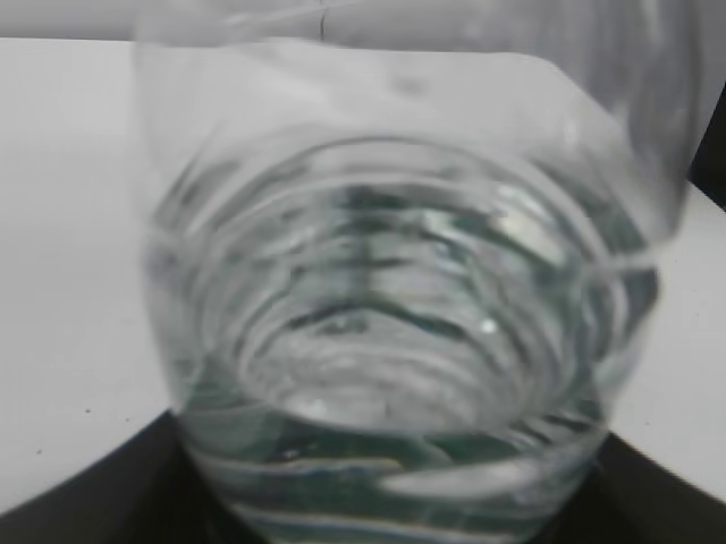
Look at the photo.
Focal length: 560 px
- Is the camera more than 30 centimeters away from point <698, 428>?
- No.
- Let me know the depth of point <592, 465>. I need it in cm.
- 7.9 centimeters.
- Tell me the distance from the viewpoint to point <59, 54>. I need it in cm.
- 43.8 centimeters.
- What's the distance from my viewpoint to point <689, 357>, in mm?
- 201 millimeters.
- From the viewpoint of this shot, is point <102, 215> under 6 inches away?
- No.
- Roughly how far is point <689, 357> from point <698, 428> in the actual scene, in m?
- 0.035 meters.
